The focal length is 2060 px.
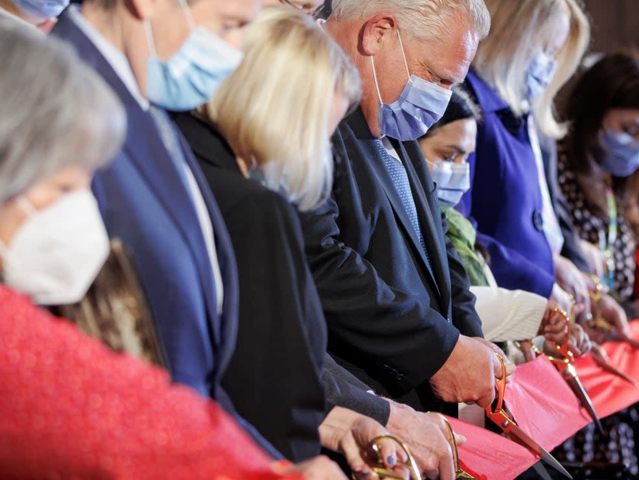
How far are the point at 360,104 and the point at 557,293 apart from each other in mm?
1610

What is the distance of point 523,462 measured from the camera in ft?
13.9

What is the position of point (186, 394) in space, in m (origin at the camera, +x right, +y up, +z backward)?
(-0.16, -0.18, -2.46)

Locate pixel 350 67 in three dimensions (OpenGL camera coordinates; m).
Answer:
(0.05, 0.28, -3.33)

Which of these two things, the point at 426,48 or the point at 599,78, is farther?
the point at 599,78

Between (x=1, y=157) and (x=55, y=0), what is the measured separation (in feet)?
10.8

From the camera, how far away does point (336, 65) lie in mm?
3227

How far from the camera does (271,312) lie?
310cm

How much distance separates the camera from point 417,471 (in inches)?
129

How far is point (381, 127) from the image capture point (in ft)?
14.5

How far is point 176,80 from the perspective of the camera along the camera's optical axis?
288 centimetres

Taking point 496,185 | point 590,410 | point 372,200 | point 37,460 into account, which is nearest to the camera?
point 37,460

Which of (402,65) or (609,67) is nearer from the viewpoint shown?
(402,65)

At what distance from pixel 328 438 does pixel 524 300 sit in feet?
6.46

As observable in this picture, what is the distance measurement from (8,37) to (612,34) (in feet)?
38.7

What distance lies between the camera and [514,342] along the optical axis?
217 inches

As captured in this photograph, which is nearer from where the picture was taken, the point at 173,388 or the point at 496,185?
the point at 173,388

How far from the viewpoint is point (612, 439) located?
683cm

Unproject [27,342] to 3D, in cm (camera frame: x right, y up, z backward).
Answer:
(-33, -11, -232)

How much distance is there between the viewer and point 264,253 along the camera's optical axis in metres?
3.08

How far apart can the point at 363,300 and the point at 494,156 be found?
2.10 m

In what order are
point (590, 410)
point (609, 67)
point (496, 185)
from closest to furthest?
point (590, 410)
point (496, 185)
point (609, 67)

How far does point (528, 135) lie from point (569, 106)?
3.69 ft
